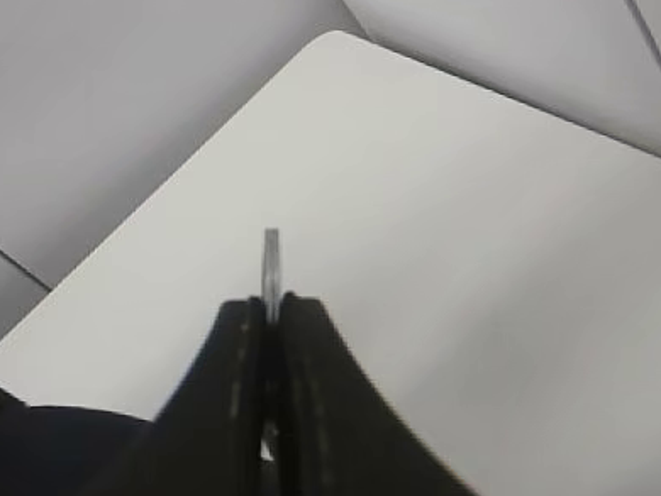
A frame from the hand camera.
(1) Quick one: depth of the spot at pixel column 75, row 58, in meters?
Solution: About 0.666m.
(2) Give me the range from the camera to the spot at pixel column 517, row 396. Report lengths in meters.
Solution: About 0.367m.
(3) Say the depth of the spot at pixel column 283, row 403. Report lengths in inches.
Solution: About 3.9in.
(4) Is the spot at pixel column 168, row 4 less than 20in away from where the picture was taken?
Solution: Nope.
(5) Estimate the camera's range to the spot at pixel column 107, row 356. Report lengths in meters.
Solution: About 0.600m.
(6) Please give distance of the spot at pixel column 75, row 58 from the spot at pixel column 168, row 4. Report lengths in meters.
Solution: About 0.089m.
